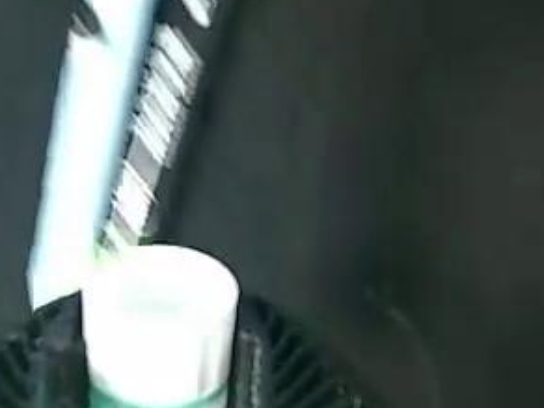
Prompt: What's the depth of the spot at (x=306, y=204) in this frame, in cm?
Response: Approximately 18.9 cm.

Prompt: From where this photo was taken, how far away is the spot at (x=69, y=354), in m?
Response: Approximately 0.116 m.

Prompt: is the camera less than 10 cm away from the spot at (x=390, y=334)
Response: No.

